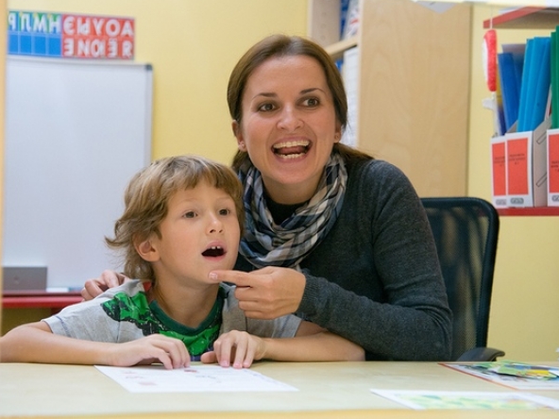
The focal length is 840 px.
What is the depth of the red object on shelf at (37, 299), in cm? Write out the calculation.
Edges: (1, 300), (81, 300)
Physical span ≈ 32.8 cm
Apparent span = 81 − 1 = 80 px
Depth = focal length × physical span / apparent span = 840 × 32.8 / 80 = 344.4 cm
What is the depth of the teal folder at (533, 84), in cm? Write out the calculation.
Edges: (541, 36), (530, 131)
Physical span ≈ 22.4 cm
Apparent span = √((541 − 530)² + (131 − 36)²) = 96 px
Depth = focal length × physical span / apparent span = 840 × 22.4 / 96 = 196.0 cm
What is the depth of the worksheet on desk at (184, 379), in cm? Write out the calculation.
Edges: (95, 367), (297, 389)
Physical span ≈ 25.5 cm
Apparent span = √((297 − 95)² + (389 − 367)²) = 203 px
Depth = focal length × physical span / apparent span = 840 × 25.5 / 203 = 105.5 cm
